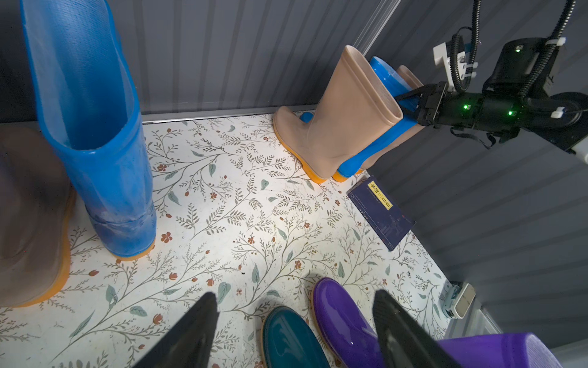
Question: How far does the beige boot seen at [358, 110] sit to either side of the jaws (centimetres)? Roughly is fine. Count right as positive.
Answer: 13

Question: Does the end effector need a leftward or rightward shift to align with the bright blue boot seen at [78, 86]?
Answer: left

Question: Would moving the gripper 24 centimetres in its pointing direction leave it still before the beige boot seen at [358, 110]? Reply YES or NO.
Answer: YES.

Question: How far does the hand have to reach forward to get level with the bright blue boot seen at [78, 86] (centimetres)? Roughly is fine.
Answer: 16

